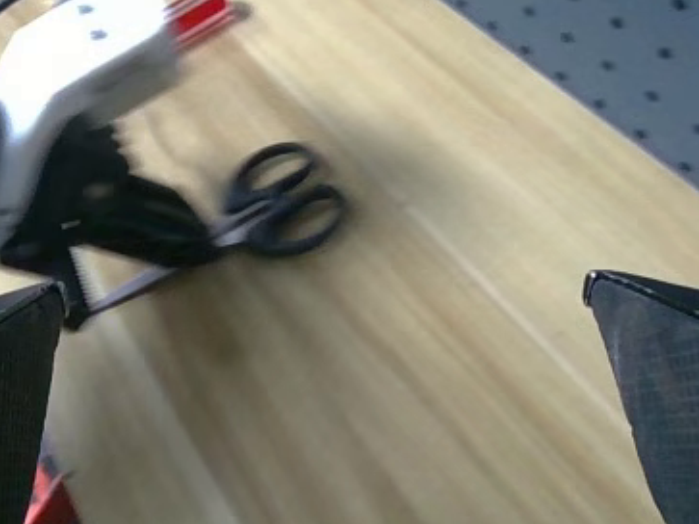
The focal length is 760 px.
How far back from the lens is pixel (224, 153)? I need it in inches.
Its depth is about 15 in.
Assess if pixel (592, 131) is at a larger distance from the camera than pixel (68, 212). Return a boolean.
True
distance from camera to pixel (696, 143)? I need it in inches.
Roughly 13 in from the viewpoint.
